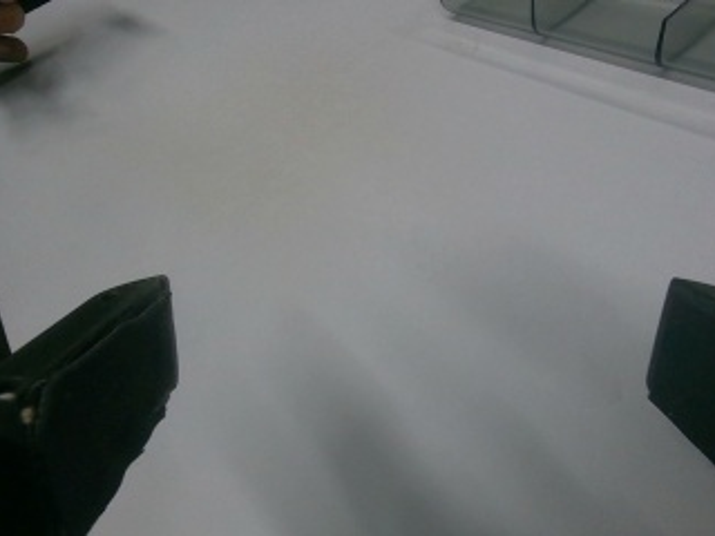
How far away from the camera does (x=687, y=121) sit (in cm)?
18.1

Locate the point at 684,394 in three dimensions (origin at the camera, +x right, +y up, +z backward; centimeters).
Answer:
(5.5, -2.1, -8.0)

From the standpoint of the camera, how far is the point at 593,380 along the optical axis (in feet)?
0.442

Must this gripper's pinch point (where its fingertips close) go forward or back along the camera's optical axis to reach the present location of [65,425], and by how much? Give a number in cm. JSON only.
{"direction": "back", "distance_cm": 5.5}

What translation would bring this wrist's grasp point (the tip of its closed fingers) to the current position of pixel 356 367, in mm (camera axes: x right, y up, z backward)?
(-10, -26, -45)

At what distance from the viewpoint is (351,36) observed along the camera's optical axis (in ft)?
0.952

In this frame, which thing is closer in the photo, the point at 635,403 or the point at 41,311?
the point at 635,403

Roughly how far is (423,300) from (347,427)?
0.049 m

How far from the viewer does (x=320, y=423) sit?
150 millimetres

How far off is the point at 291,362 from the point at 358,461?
4.2cm

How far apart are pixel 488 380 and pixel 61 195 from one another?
0.252m

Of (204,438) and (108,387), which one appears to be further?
(204,438)

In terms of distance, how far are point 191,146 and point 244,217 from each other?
0.251 ft

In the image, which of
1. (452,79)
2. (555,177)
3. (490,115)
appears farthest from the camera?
(452,79)

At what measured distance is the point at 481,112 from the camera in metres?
0.217

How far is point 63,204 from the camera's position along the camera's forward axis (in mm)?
266

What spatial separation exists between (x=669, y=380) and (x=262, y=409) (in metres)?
0.116

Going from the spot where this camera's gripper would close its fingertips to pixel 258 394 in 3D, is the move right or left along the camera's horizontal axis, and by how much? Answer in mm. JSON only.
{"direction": "left", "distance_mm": 43}

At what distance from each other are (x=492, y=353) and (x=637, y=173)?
88 mm

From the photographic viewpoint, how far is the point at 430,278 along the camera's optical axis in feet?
0.559

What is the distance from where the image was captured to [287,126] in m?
0.252

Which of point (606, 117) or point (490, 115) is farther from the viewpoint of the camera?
point (490, 115)

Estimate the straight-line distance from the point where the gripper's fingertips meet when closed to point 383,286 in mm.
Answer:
62

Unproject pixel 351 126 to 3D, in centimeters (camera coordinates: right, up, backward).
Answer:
(-0.3, 6.9, -23.7)

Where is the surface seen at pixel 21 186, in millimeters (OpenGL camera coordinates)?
(-202, 49, -291)

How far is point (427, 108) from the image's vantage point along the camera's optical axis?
228 millimetres

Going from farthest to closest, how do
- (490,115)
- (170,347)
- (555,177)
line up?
(490,115)
(555,177)
(170,347)
